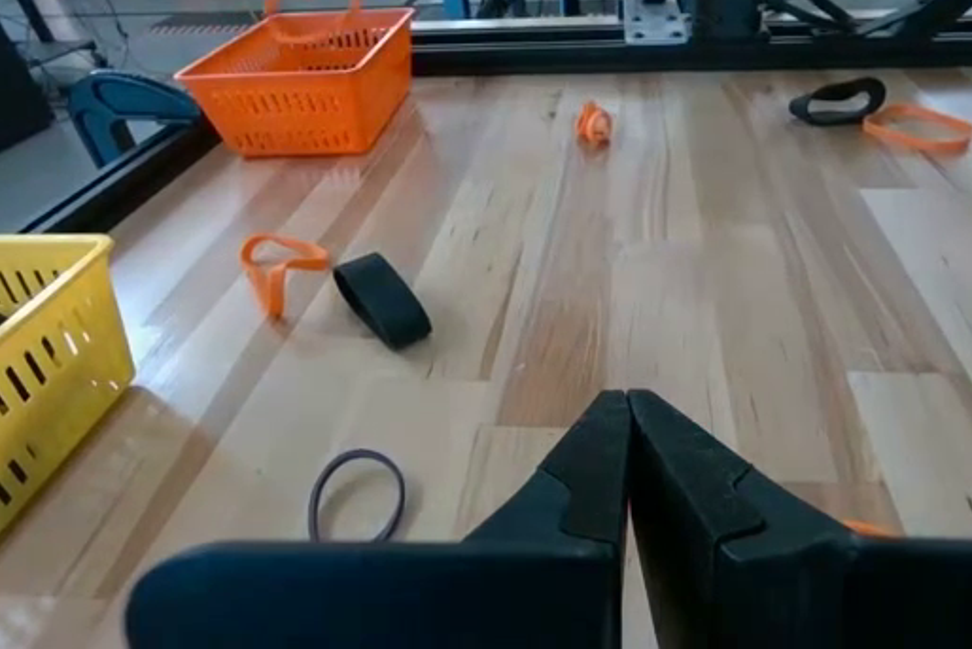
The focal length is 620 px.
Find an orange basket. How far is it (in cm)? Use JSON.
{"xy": [299, 89], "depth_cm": 35.7}
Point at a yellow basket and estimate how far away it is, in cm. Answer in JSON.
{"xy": [48, 366], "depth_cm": 19.2}
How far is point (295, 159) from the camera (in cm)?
39.4
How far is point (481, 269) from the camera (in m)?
0.29
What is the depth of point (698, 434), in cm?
8.5
